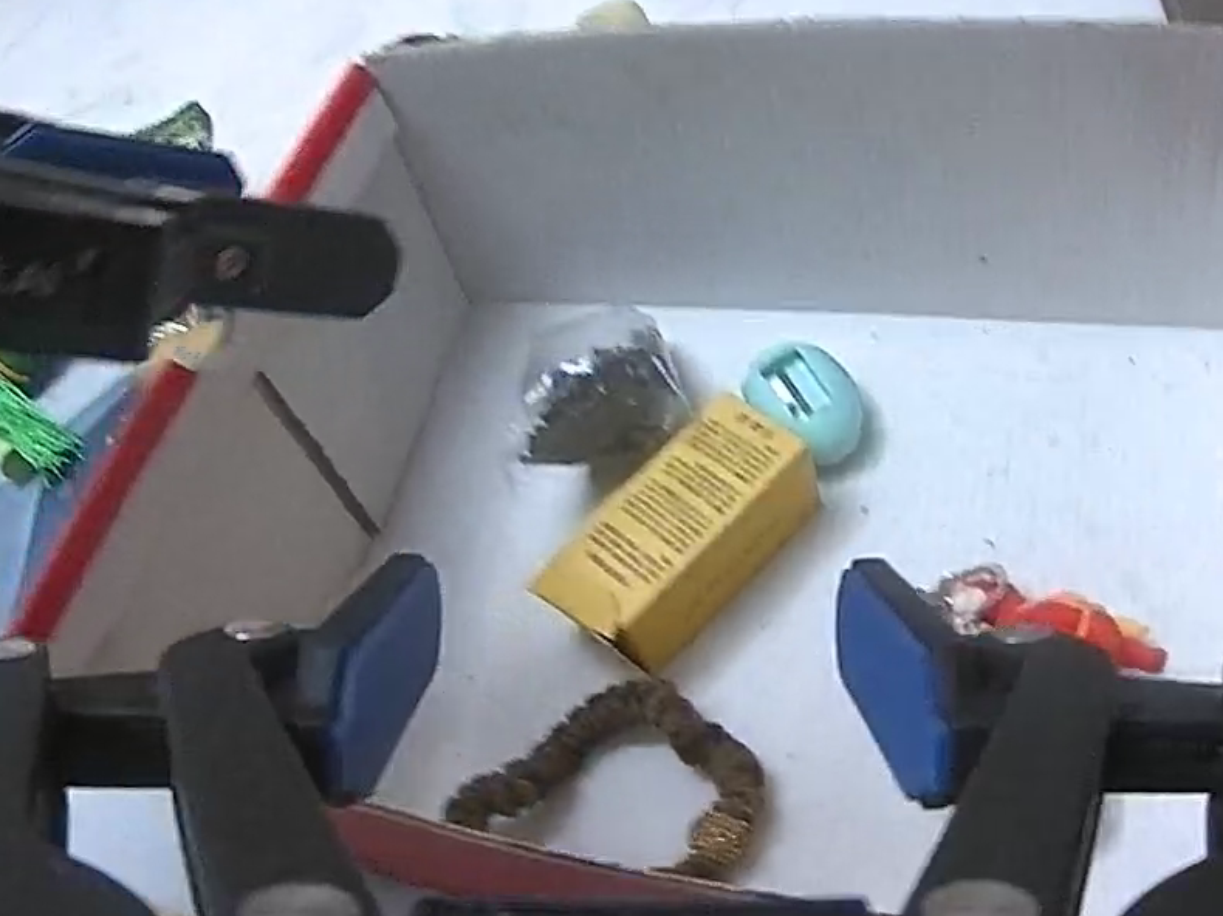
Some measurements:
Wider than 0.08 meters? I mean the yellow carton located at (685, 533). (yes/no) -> no
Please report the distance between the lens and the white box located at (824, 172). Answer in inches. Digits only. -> 12.8
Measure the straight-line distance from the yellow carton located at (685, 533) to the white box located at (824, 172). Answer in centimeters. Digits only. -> 11.1
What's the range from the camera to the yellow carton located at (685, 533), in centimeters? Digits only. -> 28.7
